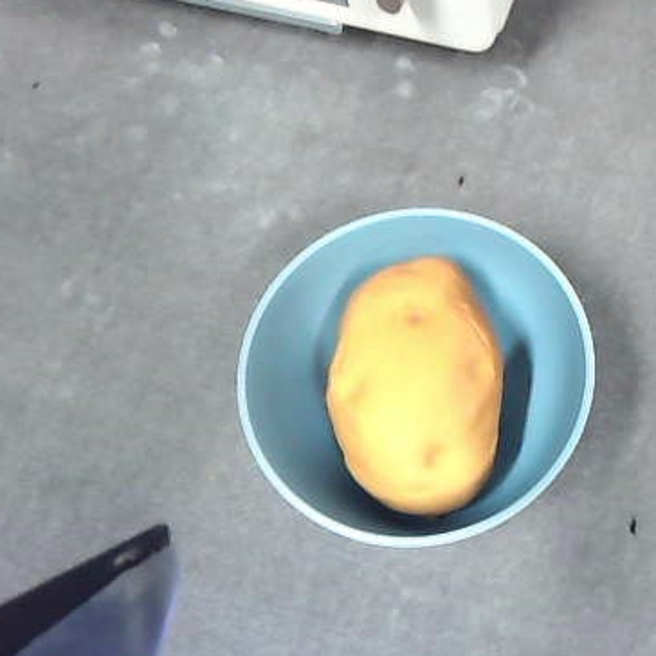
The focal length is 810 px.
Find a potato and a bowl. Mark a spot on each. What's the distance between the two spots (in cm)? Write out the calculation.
Potato: pixel (419, 361), depth ≈ 27.6 cm
Bowl: pixel (530, 298), depth ≈ 30.4 cm
Gap in the image plane ≈ 4.8 cm
Depth gap = 30.4 - 27.6 = 2.8 cm
Total distance = √(gap in the image plane² + depth gap²) = √(4.8² + 2.8²) = 5.6 cm
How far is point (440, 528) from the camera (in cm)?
27.7
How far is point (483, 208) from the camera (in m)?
0.35
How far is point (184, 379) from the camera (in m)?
0.34
